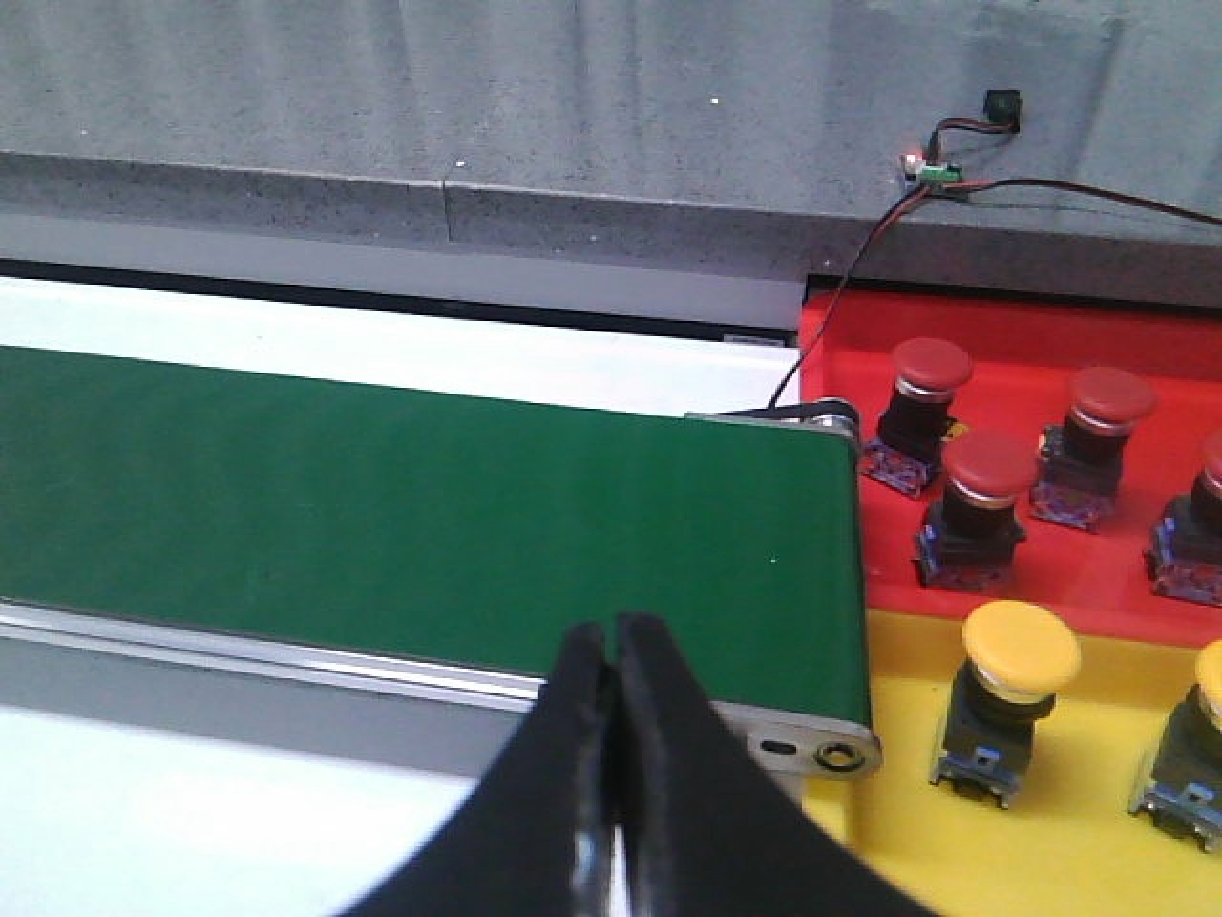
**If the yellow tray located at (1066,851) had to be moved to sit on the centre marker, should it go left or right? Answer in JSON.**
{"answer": "left"}

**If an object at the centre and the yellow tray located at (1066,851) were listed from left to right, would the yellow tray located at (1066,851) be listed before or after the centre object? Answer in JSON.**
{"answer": "after"}

